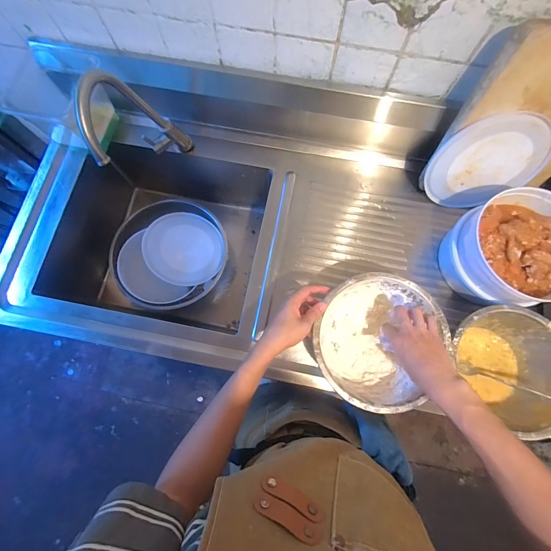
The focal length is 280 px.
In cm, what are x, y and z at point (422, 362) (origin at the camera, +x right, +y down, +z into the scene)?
(22.6, 13.4, 42.7)

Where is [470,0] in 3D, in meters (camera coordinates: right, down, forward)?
(0.278, -0.393, 0.395)

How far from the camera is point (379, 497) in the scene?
1.006 feet

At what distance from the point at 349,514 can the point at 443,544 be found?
1.401 m

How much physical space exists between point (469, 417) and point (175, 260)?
68.5cm

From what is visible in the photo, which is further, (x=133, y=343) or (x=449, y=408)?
(x=133, y=343)

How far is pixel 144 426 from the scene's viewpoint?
4.443 ft

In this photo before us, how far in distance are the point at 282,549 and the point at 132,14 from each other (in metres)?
0.817

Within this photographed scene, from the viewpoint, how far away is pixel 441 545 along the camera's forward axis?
3.847 feet

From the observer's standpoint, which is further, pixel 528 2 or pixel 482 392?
pixel 482 392

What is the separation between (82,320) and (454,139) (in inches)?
32.37

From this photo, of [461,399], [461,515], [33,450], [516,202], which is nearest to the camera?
[461,399]

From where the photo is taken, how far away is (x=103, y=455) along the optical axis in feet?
4.270

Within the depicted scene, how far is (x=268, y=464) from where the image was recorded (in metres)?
0.314

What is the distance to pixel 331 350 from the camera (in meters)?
0.565

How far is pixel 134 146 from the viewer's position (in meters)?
0.752

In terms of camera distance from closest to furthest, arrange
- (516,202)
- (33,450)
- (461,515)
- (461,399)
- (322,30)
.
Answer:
(461,399) → (322,30) → (516,202) → (461,515) → (33,450)

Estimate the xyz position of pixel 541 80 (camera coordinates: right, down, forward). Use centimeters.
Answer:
(41.1, -30.1, 42.8)

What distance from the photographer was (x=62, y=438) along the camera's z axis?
51.25 inches

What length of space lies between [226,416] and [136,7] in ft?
2.354

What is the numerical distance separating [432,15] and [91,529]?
78.8 centimetres

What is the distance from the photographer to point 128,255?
2.357ft

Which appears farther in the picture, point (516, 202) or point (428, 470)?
point (428, 470)
